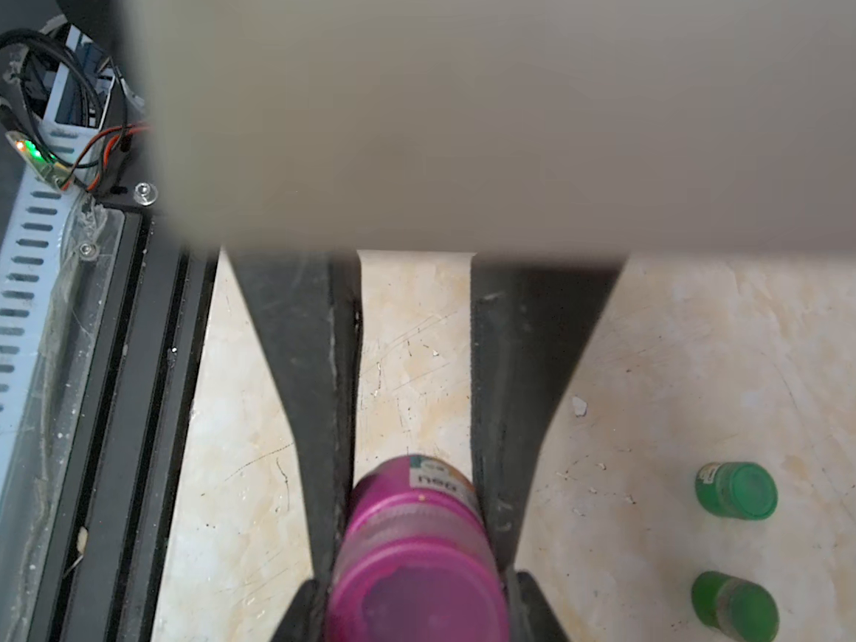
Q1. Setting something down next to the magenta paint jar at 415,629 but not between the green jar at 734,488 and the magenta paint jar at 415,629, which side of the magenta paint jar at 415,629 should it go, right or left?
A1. Left

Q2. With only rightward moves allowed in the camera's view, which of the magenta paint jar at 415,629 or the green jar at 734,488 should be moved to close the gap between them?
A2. The magenta paint jar

